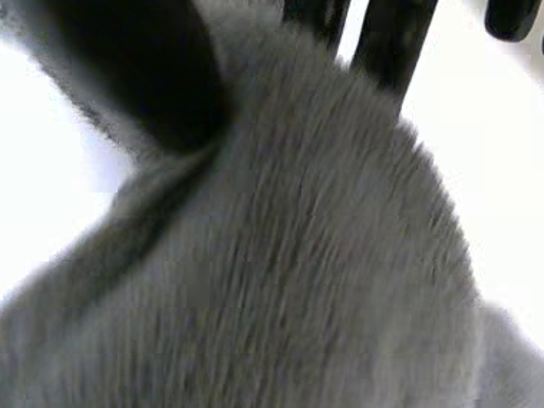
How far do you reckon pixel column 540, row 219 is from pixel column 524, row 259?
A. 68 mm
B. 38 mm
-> A. 68 mm
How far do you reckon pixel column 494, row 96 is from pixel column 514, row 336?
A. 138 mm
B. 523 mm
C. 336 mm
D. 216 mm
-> C. 336 mm
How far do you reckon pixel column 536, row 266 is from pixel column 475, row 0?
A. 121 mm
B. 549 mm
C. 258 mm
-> B. 549 mm
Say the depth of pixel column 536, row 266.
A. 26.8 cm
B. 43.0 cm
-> B. 43.0 cm
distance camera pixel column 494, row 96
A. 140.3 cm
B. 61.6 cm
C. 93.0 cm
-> B. 61.6 cm
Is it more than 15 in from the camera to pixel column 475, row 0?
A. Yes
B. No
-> A. Yes
